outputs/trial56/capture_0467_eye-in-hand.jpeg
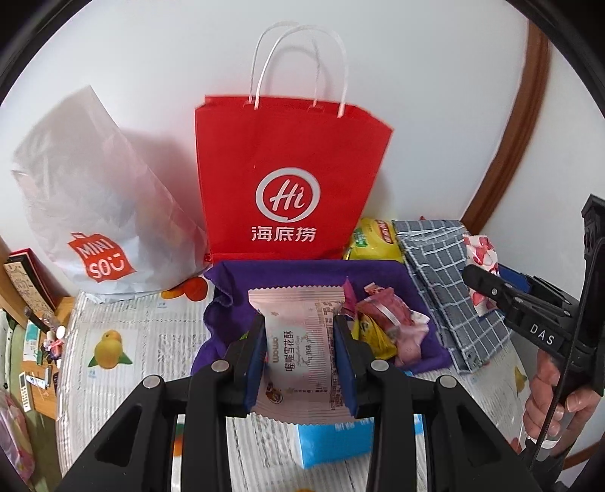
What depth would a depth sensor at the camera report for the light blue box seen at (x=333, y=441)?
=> 18.2 centimetres.
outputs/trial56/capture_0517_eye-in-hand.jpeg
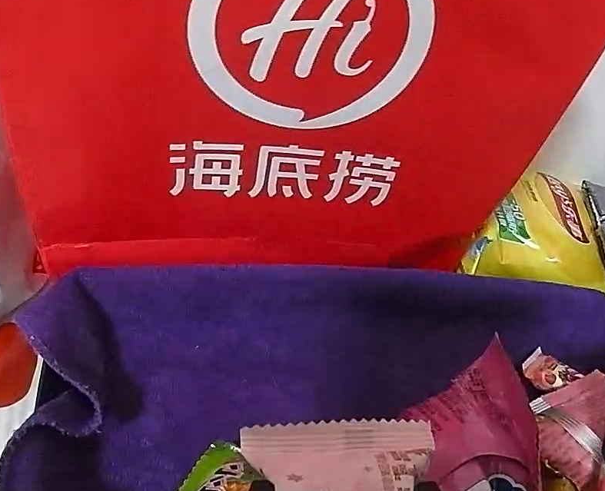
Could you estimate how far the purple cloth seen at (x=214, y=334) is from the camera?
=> The camera is 22.8 centimetres from the purple cloth seen at (x=214, y=334).
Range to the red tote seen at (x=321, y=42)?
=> I'd say 16.0 centimetres.
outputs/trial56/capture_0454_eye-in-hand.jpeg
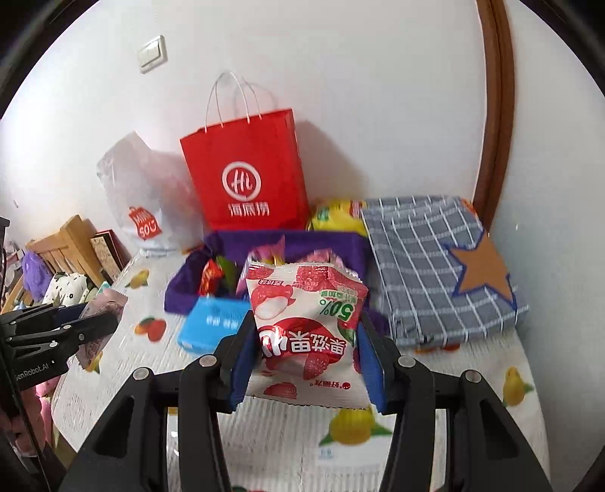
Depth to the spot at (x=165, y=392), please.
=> Approximately 6.1 centimetres.
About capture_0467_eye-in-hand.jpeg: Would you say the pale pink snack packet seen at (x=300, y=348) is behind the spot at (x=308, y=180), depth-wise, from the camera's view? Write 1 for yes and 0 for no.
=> 0
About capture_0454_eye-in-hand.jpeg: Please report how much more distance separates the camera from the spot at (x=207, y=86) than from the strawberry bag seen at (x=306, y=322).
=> Roughly 30.6 centimetres.
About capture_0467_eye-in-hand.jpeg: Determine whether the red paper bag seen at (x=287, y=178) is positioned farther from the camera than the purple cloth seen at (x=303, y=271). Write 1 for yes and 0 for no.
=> 0
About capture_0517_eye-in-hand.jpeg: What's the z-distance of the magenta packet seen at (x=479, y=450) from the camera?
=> Somewhere near 14.1 centimetres.
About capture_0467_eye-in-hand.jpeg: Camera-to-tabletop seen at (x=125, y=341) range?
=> Roughly 26.4 centimetres from the viewpoint.
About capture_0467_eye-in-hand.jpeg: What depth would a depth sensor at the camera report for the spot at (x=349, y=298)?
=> Close to 30.3 centimetres.
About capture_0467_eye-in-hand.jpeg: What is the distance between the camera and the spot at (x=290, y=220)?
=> Roughly 33.0 centimetres.
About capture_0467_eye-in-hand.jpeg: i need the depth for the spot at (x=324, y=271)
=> 39.8 centimetres from the camera.
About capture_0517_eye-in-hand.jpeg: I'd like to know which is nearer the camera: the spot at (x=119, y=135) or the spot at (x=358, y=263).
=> The spot at (x=119, y=135) is closer.
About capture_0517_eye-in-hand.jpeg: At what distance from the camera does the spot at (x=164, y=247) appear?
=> 21.7 centimetres.
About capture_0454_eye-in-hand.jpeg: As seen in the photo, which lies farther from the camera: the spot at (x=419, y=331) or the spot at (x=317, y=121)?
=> That would be the spot at (x=317, y=121).
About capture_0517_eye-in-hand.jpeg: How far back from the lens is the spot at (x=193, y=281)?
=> Looks like 22.1 centimetres.
